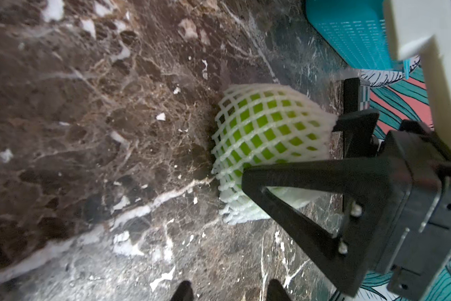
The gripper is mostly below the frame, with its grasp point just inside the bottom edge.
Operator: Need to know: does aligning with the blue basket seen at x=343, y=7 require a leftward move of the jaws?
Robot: No.
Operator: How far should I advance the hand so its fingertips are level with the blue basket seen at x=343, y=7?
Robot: Something like 9.6 inches.
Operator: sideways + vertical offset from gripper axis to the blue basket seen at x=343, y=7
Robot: Shift 5.2 inches right and 4.6 inches up.
